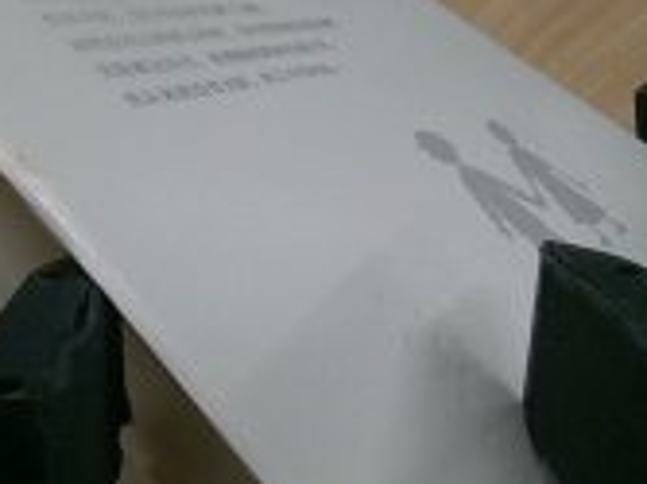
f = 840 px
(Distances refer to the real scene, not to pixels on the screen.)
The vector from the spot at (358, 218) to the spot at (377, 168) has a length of 21 millimeters.
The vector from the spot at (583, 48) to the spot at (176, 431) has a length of 257 millimeters.
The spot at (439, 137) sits 165 millimeters from the camera.
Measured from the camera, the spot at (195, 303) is 90 millimeters away.
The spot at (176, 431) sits 98 millimeters from the camera.
